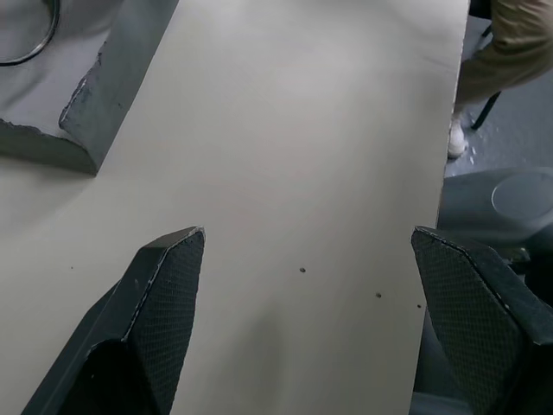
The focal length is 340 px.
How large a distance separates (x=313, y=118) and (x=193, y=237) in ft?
0.407

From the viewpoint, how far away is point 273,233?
6.39 inches

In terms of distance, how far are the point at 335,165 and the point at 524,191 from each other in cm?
23.8

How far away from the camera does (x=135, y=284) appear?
0.066 metres

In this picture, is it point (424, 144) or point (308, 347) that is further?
point (424, 144)

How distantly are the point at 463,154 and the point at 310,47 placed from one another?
1.004m

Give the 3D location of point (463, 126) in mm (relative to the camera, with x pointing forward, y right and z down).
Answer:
(1099, 604, -269)

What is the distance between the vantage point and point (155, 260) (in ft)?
0.234

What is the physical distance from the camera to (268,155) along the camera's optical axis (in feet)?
0.598

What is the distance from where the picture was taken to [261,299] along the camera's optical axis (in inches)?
5.80

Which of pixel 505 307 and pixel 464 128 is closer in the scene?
pixel 505 307

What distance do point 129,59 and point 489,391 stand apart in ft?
0.672

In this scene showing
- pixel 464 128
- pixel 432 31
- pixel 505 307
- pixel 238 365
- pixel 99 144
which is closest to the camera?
pixel 505 307

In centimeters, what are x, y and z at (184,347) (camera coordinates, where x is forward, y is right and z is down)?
(8.2, -2.2, 3.4)

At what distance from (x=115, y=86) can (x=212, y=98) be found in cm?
5.1

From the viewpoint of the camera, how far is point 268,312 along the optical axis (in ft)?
0.476

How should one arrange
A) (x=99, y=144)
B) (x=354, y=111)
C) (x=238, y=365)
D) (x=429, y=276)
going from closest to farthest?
(x=429, y=276) < (x=238, y=365) < (x=99, y=144) < (x=354, y=111)

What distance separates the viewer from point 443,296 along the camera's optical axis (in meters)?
0.084

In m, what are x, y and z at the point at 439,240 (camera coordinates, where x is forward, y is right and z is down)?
(0.086, 0.041, 0.008)

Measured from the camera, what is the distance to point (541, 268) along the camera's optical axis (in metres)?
0.295

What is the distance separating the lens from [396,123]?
0.199 meters

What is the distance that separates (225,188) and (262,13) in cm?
13.9

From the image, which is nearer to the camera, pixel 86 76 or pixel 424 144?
pixel 86 76
